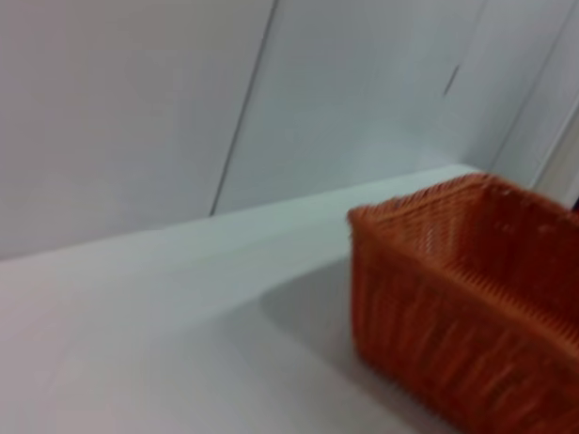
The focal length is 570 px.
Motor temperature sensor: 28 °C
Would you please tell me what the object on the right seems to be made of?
Woven wicker or plastic

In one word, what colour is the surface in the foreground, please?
White

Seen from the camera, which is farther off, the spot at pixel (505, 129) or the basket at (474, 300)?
The spot at pixel (505, 129).

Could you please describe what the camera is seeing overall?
A reddish-orange woven container sits on the right side of a smooth, pale surface. Behind it is a light-coloured panelled wall with thin dark seams. The image is somewhat blurry, and the rest of the surface looks empty.

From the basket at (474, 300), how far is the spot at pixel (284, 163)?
27.6 centimeters.

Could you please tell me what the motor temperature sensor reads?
28 °C

